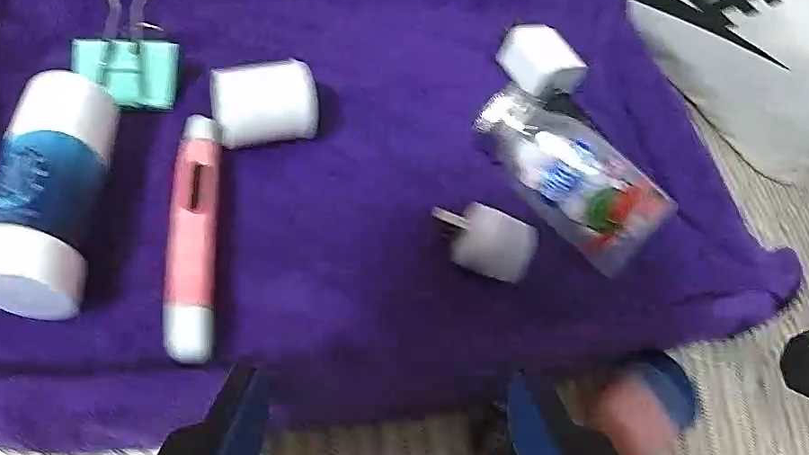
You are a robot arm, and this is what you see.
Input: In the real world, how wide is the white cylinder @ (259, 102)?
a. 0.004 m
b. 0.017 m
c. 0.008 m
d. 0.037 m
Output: d
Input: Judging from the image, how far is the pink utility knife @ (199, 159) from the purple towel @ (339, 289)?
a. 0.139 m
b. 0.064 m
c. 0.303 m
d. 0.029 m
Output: b
